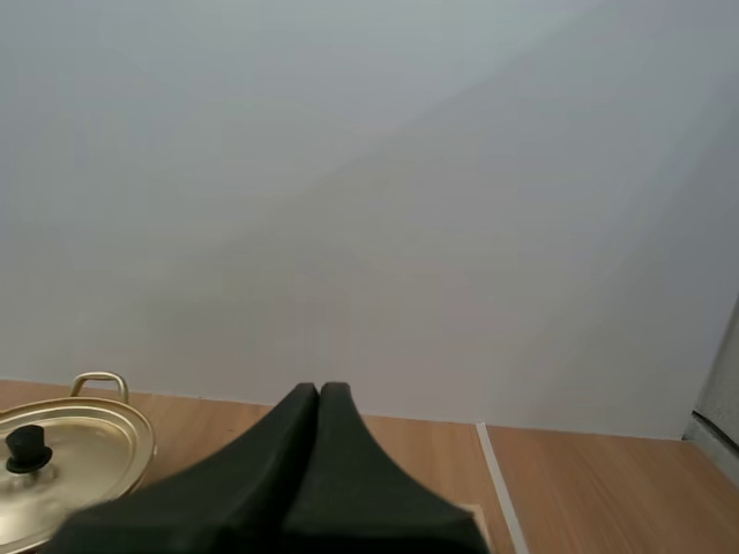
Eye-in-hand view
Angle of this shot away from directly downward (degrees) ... 70
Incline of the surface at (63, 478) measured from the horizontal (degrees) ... 6
